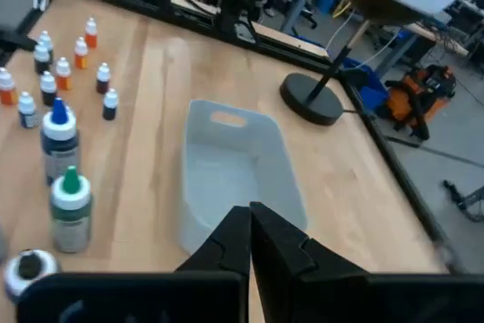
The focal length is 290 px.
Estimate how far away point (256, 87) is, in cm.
65.2
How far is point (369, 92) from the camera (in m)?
2.614
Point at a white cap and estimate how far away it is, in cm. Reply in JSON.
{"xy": [103, 75], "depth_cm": 42.7}
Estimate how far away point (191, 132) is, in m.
0.443
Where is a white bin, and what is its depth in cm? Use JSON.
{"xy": [236, 165], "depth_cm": 46.9}
